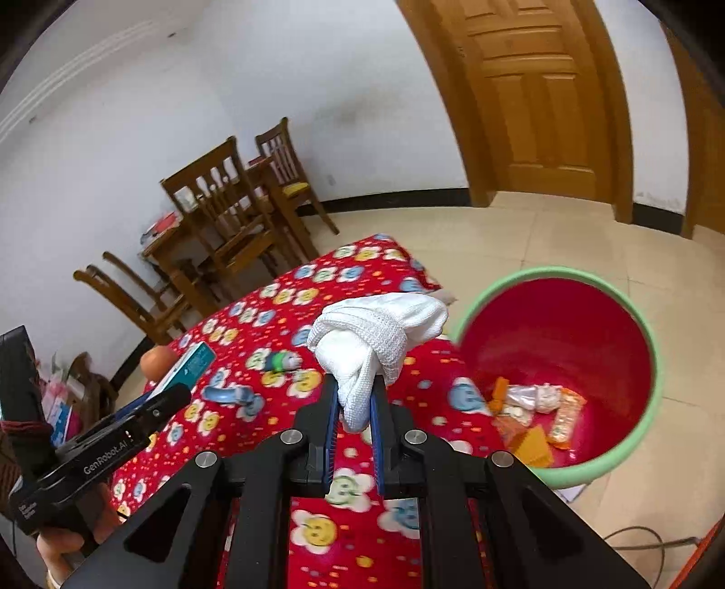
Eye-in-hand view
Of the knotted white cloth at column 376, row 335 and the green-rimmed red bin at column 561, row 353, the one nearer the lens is the knotted white cloth.
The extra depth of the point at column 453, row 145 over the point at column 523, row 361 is 94.0 cm.
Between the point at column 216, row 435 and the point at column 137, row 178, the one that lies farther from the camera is the point at column 137, row 178.
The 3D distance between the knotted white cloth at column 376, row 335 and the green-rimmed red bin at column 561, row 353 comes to 35.8 cm.
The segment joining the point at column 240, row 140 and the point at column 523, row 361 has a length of 295.6 cm.
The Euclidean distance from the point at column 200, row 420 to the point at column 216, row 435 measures 4.8 cm.
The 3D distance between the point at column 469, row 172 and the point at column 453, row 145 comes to 18.3 cm.
